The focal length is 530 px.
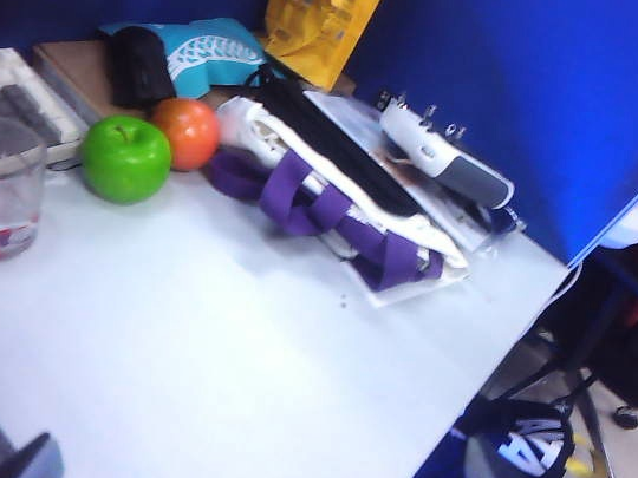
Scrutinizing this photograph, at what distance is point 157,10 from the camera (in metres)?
0.686

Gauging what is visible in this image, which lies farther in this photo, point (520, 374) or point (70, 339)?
point (520, 374)

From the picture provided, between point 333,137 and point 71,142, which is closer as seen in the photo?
point 71,142

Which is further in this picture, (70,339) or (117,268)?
(117,268)

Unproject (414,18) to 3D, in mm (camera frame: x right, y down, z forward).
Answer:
(134, -311, 752)

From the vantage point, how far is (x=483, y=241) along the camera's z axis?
648 millimetres

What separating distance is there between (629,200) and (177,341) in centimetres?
56.8

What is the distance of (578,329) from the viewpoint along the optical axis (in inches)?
46.58

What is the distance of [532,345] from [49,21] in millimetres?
1495

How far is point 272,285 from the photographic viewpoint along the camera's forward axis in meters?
0.517

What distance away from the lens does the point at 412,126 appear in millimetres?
644

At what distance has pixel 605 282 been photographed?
1106mm

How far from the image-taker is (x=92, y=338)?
1.338 feet

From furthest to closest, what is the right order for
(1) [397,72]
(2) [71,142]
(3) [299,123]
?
(1) [397,72], (3) [299,123], (2) [71,142]

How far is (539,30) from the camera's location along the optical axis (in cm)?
66.5

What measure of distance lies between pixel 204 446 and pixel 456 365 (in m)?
0.267

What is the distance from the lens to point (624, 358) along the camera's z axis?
1195 mm

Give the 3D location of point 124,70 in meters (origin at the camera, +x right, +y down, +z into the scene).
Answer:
(-0.208, -0.181, 0.571)

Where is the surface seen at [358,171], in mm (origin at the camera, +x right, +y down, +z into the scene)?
(45, -77, 609)

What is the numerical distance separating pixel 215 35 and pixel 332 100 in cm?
16.9

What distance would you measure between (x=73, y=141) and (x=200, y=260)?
0.529ft

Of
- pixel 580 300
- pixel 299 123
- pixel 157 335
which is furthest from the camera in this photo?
pixel 580 300

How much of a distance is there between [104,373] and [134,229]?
0.499 ft
